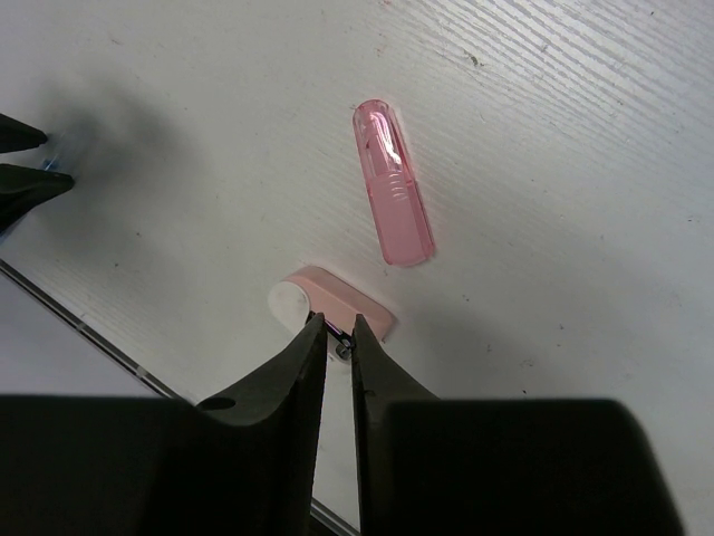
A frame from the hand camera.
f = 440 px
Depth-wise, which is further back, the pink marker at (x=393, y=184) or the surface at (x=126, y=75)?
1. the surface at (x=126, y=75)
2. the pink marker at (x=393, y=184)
1. the surface at (x=126, y=75)
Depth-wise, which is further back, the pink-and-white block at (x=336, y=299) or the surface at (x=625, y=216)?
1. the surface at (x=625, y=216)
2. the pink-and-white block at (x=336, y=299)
2. the pink-and-white block at (x=336, y=299)
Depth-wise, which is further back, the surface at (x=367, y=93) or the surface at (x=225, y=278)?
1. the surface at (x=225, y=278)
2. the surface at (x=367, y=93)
1. the surface at (x=225, y=278)
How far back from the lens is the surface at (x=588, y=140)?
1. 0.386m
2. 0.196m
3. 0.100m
2. 0.196m
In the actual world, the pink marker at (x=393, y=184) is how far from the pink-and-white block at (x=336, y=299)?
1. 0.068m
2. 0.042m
1. 0.068m
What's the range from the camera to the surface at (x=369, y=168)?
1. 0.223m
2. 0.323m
1. 0.223m
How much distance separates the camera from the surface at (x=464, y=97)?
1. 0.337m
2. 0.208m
2. 0.208m
